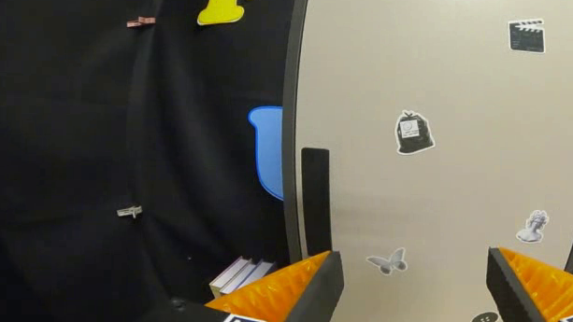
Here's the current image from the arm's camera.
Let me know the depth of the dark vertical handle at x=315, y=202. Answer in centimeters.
35.4 cm from the camera.

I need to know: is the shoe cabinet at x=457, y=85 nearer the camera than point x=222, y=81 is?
yep

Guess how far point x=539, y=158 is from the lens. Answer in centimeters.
Somewhere near 24.5 cm.

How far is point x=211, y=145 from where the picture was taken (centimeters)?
Looks like 93.6 cm.

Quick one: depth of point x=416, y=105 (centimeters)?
Around 28.6 cm.

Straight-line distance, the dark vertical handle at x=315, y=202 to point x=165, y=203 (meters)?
approx 0.800 m

